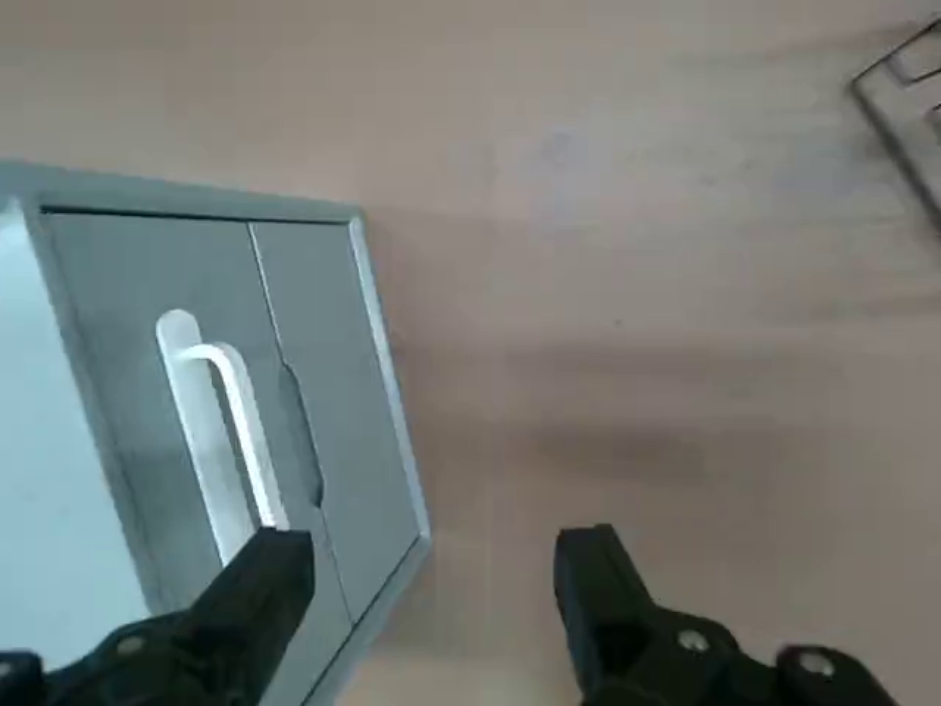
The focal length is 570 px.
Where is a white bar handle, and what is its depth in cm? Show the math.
Pixel: (184, 352)
Opposite edges: (187, 440), (259, 419)
Size in the image = sqrt((259 - 187)^2 + (440 - 419)^2) = 75 px
Actual size: about 4.0 cm
Distance = focal length * actual size / size in the image = 570 * 4.0 / 75 = 30.4 cm
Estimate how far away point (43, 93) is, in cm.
59.6
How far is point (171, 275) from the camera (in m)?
0.31
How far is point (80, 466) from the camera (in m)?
0.25
